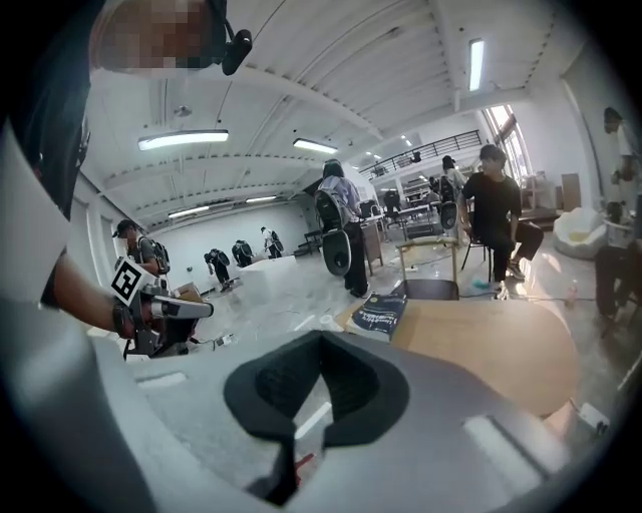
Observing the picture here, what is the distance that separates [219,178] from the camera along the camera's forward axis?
3.15 m

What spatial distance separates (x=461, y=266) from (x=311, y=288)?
7.480ft

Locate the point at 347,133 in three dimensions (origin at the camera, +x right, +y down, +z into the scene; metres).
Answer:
(0.595, -2.889, 2.970)

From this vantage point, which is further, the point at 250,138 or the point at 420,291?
the point at 250,138

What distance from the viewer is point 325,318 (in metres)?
0.63

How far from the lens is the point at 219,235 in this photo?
4.34 metres

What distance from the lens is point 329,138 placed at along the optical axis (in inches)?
119.52

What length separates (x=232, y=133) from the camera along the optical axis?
6.232 ft

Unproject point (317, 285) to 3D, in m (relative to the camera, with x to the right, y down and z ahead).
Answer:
(-0.084, 0.506, 2.601)

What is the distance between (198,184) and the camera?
293.6 centimetres

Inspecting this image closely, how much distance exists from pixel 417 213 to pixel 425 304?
3469mm

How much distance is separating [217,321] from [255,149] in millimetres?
3410

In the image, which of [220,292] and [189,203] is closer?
[189,203]

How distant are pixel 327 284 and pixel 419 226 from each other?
2800 millimetres

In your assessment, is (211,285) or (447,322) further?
(211,285)

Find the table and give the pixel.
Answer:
(493, 346)

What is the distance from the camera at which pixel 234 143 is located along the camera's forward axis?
217.6 centimetres

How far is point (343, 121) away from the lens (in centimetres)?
247.5
